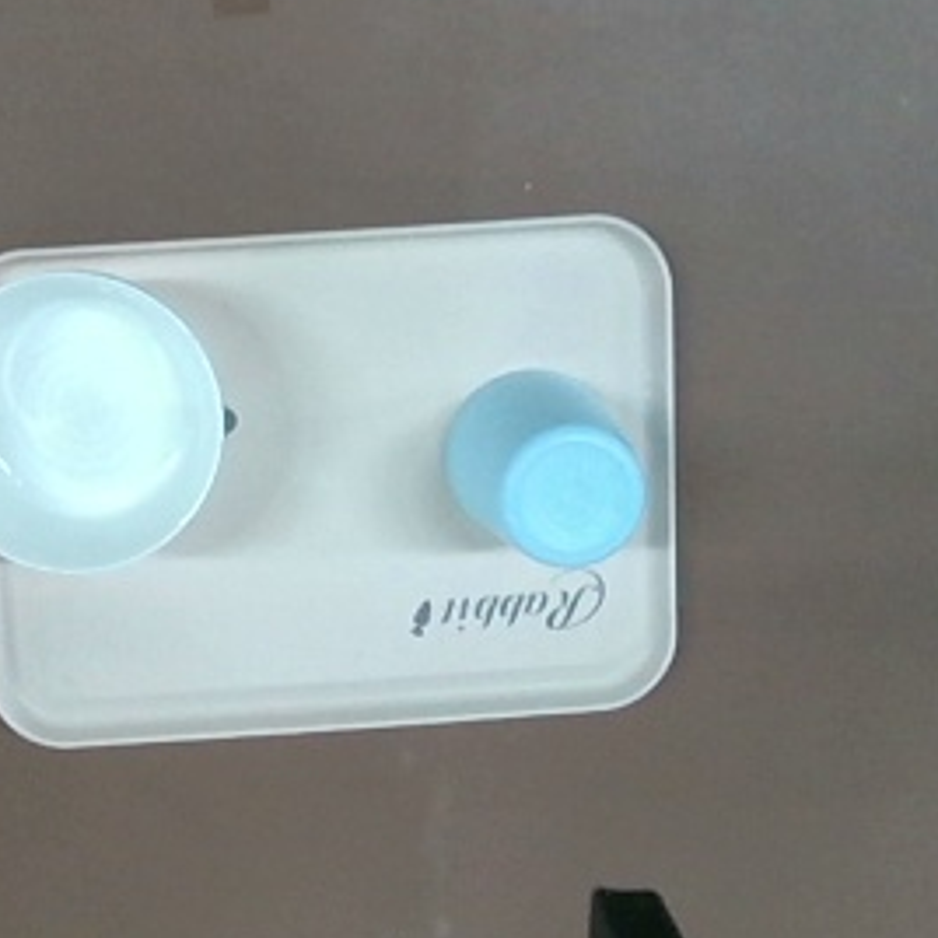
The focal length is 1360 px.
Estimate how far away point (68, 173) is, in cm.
56.9
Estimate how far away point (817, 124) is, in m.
0.576
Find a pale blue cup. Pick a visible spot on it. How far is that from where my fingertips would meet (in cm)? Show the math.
Where the fingertips would meet: pixel (195, 920), depth ≈ 16.4 cm
Pale blue cup: pixel (537, 460), depth ≈ 50.6 cm
Forward = object depth − fingertip depth = 50.6 − 16.4 = 34.2 cm
Right of the fingertips ≈ 10.6 cm
Down from the fingertips ≈ -4.3 cm
Straight-line distance = √(forward² + right² + down²) = √(34.2² + 10.6² + (-4.3)²) = 36.1 cm
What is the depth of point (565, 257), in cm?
58.0
